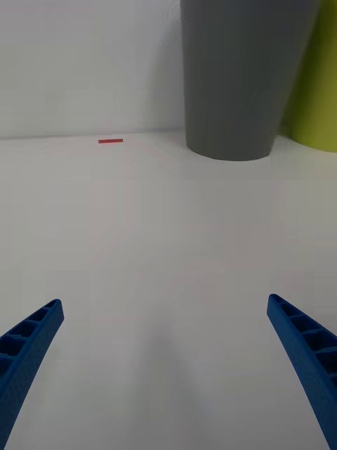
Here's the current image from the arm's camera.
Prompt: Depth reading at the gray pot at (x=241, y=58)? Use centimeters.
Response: around 35.8 cm

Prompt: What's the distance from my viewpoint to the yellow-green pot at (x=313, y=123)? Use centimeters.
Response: around 48.7 cm

